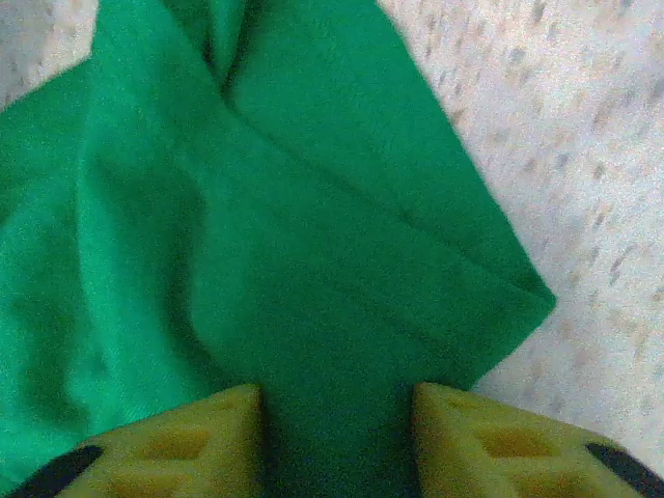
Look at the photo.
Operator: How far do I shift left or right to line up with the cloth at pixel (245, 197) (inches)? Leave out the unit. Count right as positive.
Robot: -1.0
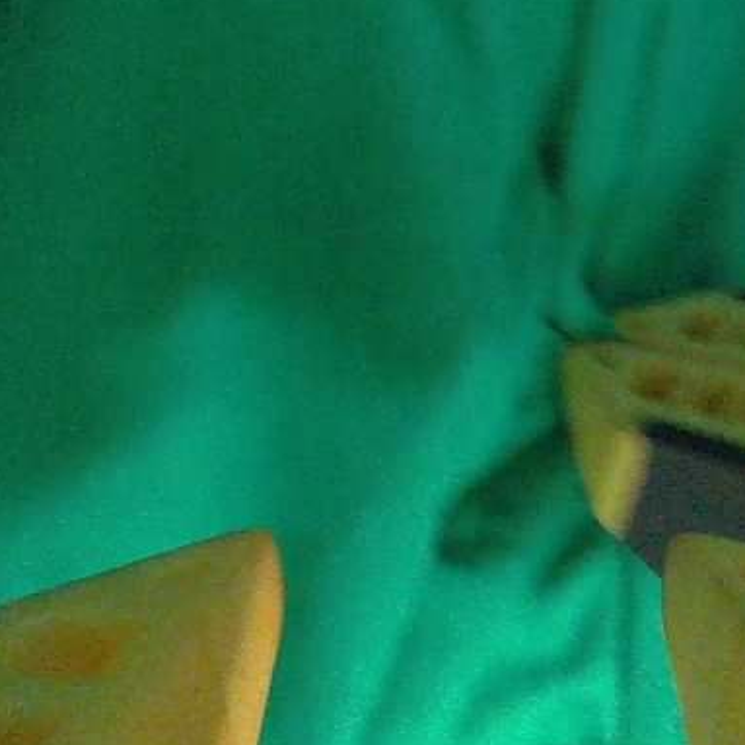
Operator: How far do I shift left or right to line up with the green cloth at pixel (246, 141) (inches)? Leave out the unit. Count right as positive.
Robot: -1.5
